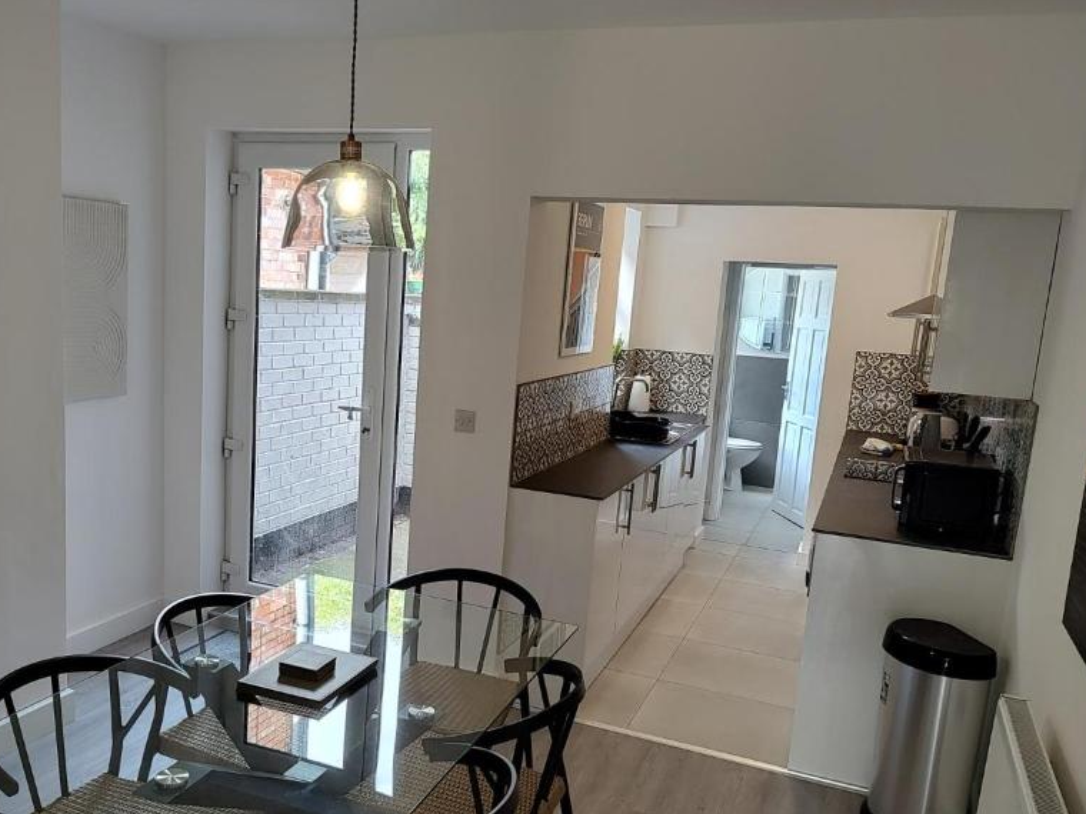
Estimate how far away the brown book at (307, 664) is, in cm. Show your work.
Endpoints: (278, 666), (335, 666)
True span ≈ 14.5 cm
Span in pixels = 335 − 278 = 57 px
Focal length ≈ 980 px
Distance from the camera = focal length × true span ÷ span in pixels = 980 × 14.5 ÷ 57 = 249.3 cm
